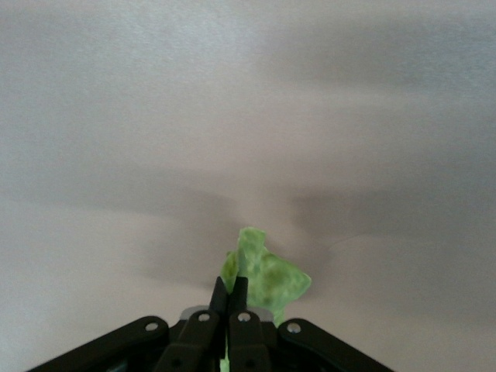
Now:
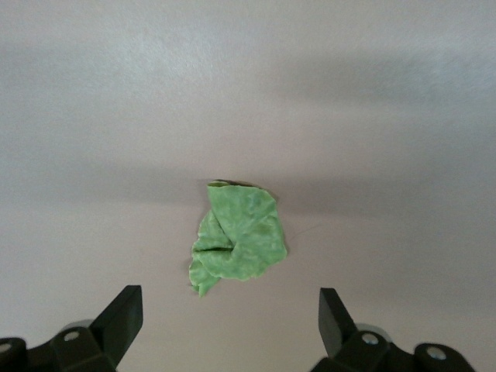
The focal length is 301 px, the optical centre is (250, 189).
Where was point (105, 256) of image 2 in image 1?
[101, 253]
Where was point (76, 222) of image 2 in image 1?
[67, 214]
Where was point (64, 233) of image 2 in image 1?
[55, 226]
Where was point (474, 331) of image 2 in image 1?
out of view
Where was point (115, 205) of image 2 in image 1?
[110, 197]
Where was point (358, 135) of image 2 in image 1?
[415, 119]
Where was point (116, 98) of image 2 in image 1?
[108, 66]
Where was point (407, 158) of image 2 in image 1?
[478, 151]
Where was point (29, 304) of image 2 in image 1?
[21, 299]
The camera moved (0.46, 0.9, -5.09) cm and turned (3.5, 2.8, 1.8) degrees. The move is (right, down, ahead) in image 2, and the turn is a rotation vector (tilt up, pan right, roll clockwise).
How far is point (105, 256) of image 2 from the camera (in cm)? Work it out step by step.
Match in image 1: (101, 253)
Lens distortion: small
Without the rotation = (101, 253) rotated by (-3.5, -2.8, -1.8) degrees = (82, 280)
Parallax in y = 280 - 256 = 24 px
Pixels from centre = 280 - 189 = 91 px
Depth = (focal length * move down - pixels from centre * move ahead) / parallax = (301 * 0.9 - 91 * (-5.09)) / 24 = (270.9 - (-463.19)) / 24 = 734.09 / 24 = 30.6 cm
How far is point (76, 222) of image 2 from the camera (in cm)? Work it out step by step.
Match in image 1: (67, 214)
Lens distortion: small
Without the rotation = (67, 214) rotated by (-3.5, -2.8, -1.8) degrees = (46, 240)
Parallax in x = 46 - 76 = -30 px
Pixels from centre = 46 - 250 = -204 px
Depth = (focal length * move right - pixels from centre * move ahead) / parallax = (301 * 0.46 - (-204) * (-5.09)) / (-30) = (138.46 - 1038.36) / (-30) = -899.9 / (-30) = 30.0 cm
